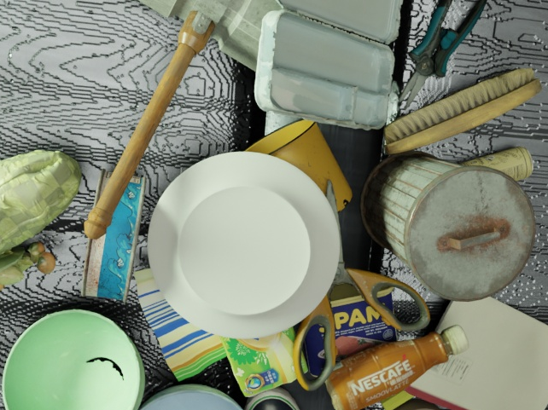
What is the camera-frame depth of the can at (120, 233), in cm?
79.1
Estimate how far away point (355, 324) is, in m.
0.89
